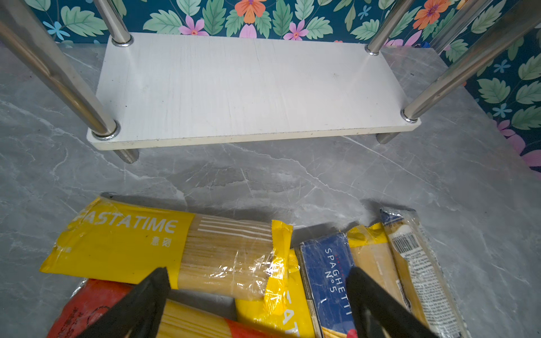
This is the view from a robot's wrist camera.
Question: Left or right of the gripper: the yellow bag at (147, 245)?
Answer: left

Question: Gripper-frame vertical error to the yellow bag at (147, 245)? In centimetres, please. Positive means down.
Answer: 7.7

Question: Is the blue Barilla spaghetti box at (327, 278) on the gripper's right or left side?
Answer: right

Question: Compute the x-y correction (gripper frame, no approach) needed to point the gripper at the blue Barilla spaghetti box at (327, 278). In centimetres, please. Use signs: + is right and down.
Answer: 8.5, 12.4

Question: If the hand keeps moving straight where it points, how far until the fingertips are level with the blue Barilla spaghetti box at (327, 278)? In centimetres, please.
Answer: 8.8

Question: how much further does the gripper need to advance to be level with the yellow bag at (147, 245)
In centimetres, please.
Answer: 9.5

